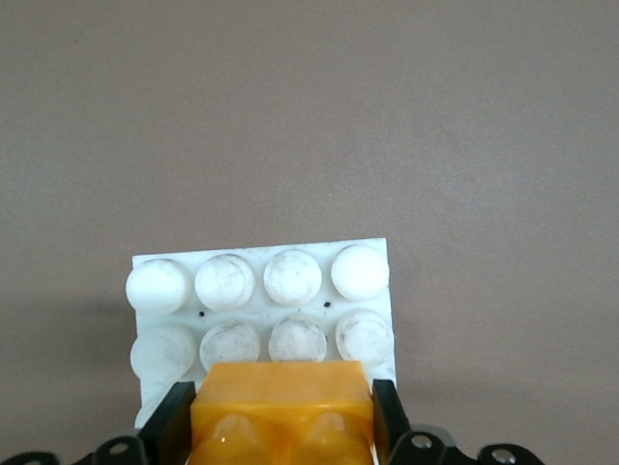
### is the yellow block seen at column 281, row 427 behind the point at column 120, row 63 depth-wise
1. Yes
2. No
2. No

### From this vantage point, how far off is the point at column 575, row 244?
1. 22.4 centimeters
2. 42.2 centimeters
1. 22.4 centimeters

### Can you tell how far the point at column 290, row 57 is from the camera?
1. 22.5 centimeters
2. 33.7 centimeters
1. 22.5 centimeters

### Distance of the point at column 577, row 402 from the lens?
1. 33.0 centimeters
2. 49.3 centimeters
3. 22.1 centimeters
3. 22.1 centimeters

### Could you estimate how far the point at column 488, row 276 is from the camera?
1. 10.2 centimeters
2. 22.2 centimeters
2. 22.2 centimeters

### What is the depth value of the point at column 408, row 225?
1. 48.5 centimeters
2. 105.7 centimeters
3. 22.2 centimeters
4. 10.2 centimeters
3. 22.2 centimeters

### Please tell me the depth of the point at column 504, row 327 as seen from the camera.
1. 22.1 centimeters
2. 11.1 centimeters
1. 22.1 centimeters

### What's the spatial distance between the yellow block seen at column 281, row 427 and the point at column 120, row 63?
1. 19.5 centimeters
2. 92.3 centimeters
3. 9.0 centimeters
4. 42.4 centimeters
1. 19.5 centimeters

